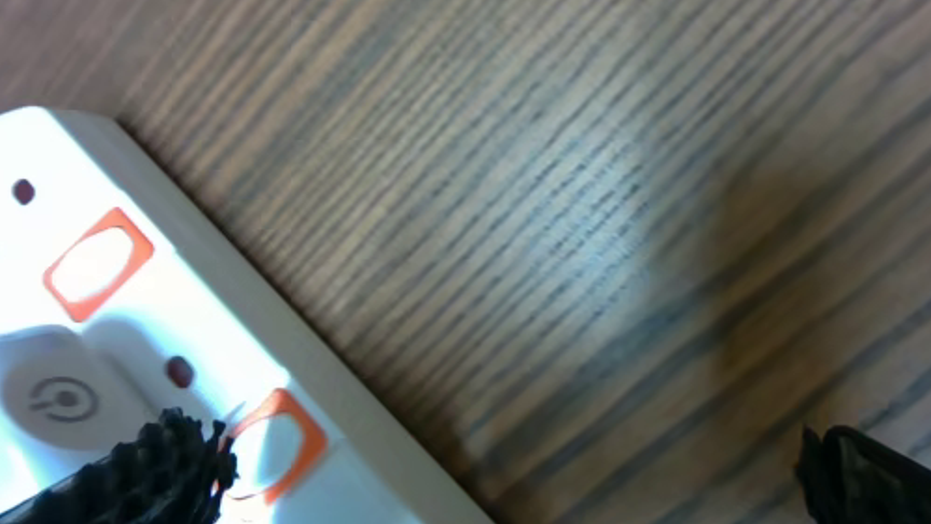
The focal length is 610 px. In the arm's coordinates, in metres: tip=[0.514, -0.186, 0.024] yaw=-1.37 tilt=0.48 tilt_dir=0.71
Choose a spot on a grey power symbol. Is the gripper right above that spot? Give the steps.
Grey power symbol: at (64, 396)
Where the gripper would land: (559, 403)
Error right in the picture ≈ -0.074 m
Error up in the picture ≈ 0.009 m
Picture right, in the arm's axes = (cos(yaw), sin(yaw)) = (cos(-1.37), sin(-1.37)) = (0.199, -0.980)
Picture up, in the arm's axes = (-sin(yaw), cos(yaw)) = (0.980, 0.199)
Move = error right · picture right + error up · picture up = -0.074 · (0.199, -0.980) + 0.009 · (0.980, 0.199) = (-0.006, 0.074) m
Goal = tip + move = (0.514, -0.186) + (-0.006, 0.074) = (0.508, -0.112) m
Length of the move = √((-0.006)² + 0.074²) = 0.074 m
Lined up (within 0.02 m)? 0.074 ≥ 0.02, so no
